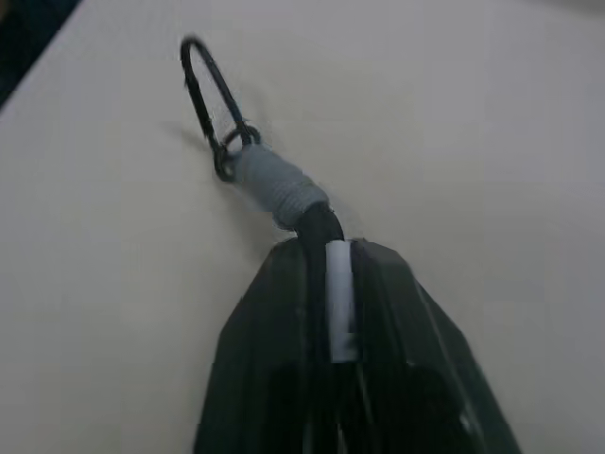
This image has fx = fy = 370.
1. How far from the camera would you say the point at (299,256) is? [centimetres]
7.4cm
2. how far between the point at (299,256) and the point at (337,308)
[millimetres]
13mm
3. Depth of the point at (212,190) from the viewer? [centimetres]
11.9cm
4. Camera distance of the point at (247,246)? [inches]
4.3in
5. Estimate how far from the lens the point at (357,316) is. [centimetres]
7.3cm
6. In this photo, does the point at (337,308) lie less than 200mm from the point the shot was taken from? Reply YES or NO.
YES
